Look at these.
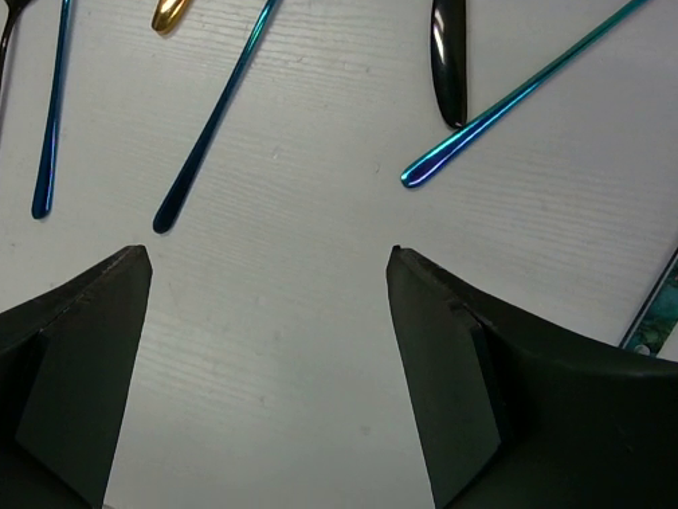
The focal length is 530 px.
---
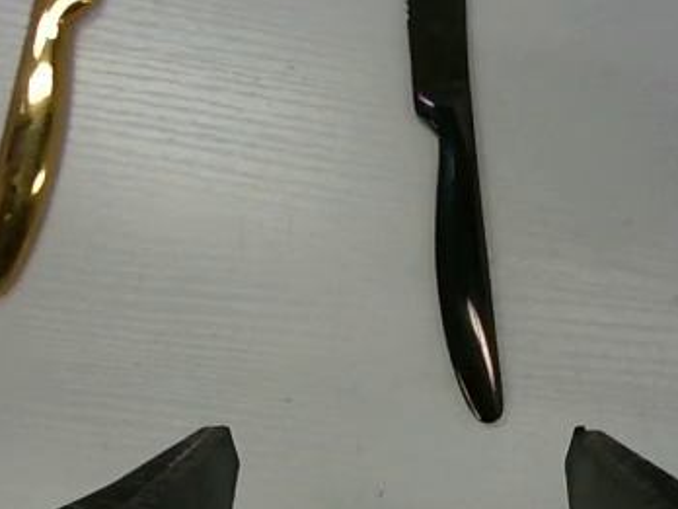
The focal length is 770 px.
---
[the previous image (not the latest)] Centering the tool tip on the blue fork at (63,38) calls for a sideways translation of 121 millimetres to the left.
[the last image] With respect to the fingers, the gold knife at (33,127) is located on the left.
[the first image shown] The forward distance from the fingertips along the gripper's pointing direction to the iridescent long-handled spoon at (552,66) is 125 millimetres.
